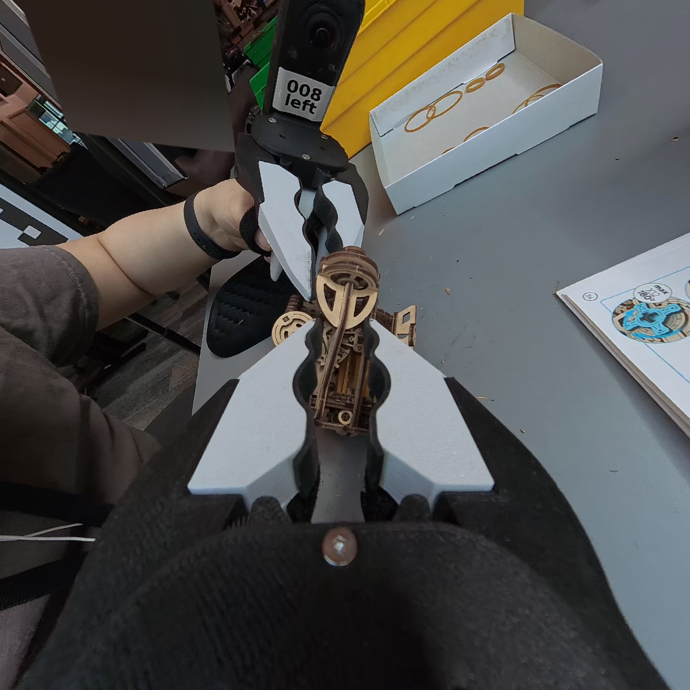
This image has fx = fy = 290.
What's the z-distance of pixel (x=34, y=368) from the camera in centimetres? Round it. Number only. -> 26
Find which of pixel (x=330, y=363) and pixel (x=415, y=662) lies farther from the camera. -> pixel (x=330, y=363)
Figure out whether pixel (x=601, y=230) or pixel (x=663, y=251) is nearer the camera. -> pixel (x=663, y=251)
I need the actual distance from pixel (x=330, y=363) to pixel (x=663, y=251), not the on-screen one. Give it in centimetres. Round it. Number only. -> 19
